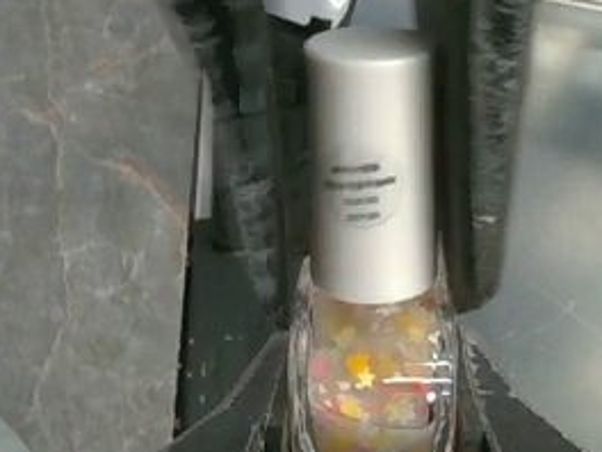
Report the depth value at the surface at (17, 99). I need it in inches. 25.0 inches
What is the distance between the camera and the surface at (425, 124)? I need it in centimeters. 10.0 centimeters
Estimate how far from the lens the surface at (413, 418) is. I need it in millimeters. 105 millimeters
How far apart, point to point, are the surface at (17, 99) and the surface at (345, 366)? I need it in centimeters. 57.5 centimeters
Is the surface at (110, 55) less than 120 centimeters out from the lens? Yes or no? yes
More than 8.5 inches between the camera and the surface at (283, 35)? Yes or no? yes
